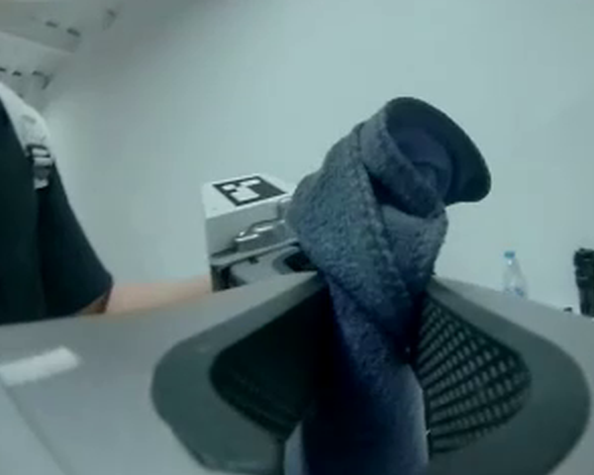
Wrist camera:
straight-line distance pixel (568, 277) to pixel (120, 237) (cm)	235
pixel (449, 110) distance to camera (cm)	79
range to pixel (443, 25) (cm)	73
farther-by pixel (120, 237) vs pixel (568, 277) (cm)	134
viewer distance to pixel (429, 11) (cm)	74
